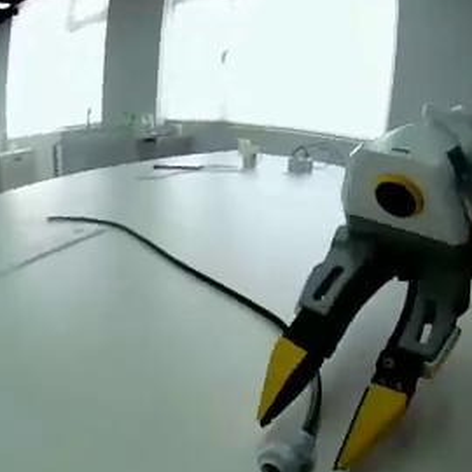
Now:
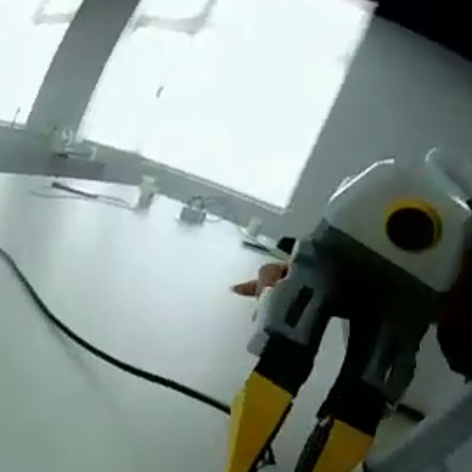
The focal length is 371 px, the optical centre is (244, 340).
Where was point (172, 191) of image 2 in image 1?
[272, 147]
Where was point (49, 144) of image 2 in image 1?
[133, 132]
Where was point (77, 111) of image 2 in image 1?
[150, 95]
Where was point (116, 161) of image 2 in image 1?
[204, 132]
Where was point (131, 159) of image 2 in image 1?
[219, 127]
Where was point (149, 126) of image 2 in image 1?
[225, 92]
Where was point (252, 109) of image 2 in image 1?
[320, 51]
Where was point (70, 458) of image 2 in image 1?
hidden
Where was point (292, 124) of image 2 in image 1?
[364, 57]
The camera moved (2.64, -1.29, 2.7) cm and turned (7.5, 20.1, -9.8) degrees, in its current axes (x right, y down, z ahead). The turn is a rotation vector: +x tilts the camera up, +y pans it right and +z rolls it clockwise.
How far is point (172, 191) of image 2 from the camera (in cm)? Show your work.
Match in image 1: (272, 147)
Lens distortion: too large to triangulate
Estimated depth ≈ 252.4 cm
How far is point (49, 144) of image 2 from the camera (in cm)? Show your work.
Match in image 1: (133, 132)
Lens distortion: too large to triangulate
Estimated depth ≈ 233.6 cm
